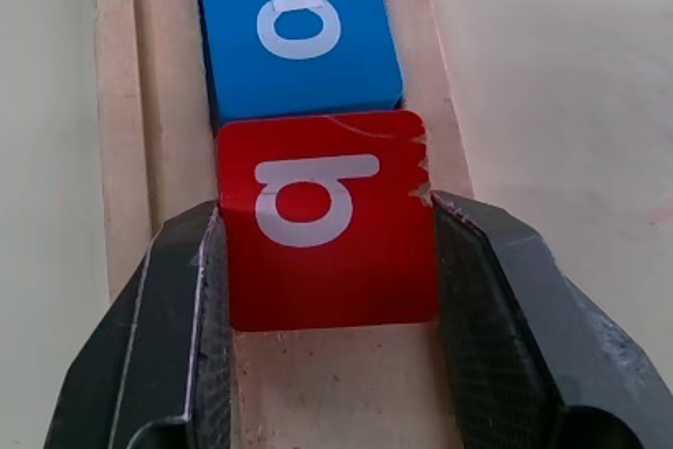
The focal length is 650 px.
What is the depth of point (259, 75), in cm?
10.6
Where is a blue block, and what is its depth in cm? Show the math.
Pixel: (299, 37)
Endpoints: (207, 42), (388, 23)
Span in the image = sqrt((388 - 207)^2 + (42 - 23)^2) = 182 px
Actual span: about 3.0 cm
Depth = focal length * actual span / span in the image = 650 * 3.0 / 182 = 10.7 cm
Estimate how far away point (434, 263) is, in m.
0.092
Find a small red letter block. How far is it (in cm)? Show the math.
Pixel: (325, 193)
Endpoints: (319, 116), (334, 325)
Span in the image = sqrt((334 - 319)^2 + (325 - 116)^2) = 210 px
Actual span: about 3.0 cm
Depth = focal length * actual span / span in the image = 650 * 3.0 / 210 = 9.3 cm
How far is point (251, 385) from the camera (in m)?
0.096
